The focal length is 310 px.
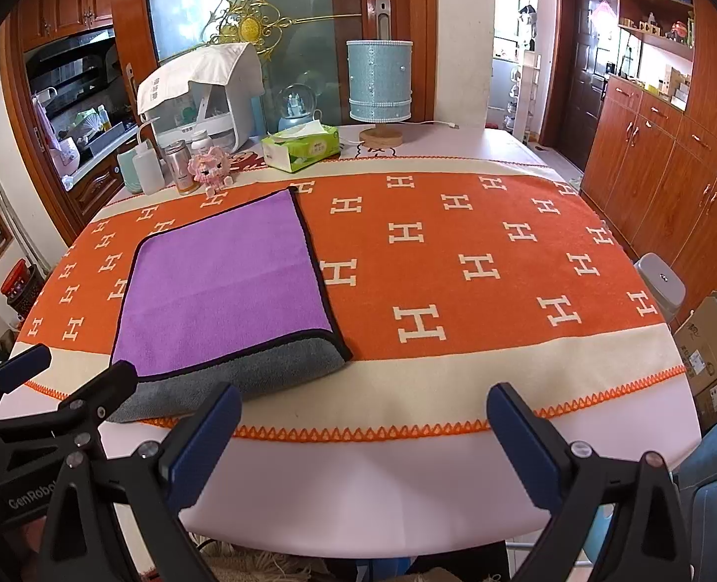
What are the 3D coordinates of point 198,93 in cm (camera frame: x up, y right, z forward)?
(49.2, -39.9, 55.8)

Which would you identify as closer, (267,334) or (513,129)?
(267,334)

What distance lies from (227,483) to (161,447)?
7.42 inches

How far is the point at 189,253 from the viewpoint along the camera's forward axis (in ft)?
1.32

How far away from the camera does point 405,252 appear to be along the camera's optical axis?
0.38 meters

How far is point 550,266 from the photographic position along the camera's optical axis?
13.83 inches

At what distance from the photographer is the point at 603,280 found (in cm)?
32.8

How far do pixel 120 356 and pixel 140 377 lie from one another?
0.08m

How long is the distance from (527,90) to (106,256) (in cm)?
328.0

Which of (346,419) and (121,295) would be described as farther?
(121,295)

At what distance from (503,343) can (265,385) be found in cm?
23.6

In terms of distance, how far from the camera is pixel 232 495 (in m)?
0.20

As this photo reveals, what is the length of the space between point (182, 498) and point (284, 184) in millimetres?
537

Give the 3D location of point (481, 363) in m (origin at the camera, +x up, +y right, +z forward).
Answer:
(-0.069, 0.118, 0.270)

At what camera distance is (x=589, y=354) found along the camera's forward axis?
10.18 inches

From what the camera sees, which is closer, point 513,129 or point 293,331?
point 293,331

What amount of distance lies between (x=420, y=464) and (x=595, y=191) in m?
2.32

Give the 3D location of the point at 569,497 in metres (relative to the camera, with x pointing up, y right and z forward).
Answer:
(-0.050, 0.051, 0.048)

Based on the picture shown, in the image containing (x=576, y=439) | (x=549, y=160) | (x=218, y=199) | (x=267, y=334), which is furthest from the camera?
(x=549, y=160)

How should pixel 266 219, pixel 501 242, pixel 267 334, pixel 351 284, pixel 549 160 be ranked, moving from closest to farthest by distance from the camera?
pixel 267 334, pixel 351 284, pixel 501 242, pixel 266 219, pixel 549 160

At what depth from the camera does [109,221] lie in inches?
20.99

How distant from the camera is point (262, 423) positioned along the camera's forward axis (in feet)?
0.80

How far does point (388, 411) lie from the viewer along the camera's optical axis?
246mm
